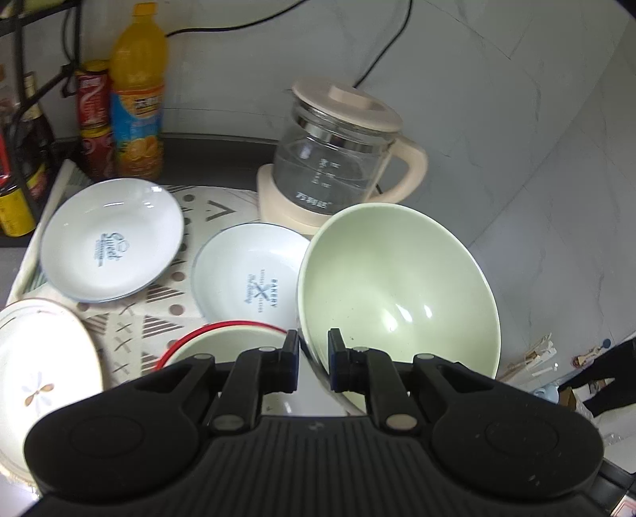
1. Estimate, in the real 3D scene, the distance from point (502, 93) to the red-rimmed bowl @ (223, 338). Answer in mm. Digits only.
701
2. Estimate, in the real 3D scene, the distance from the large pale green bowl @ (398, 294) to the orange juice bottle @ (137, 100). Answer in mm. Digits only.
385
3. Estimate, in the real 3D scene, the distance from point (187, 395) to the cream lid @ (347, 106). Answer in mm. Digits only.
349
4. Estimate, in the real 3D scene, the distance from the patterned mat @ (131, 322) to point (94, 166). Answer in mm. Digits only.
275
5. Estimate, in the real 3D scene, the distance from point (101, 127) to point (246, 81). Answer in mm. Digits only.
240
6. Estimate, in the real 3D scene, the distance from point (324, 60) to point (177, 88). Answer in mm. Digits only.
239
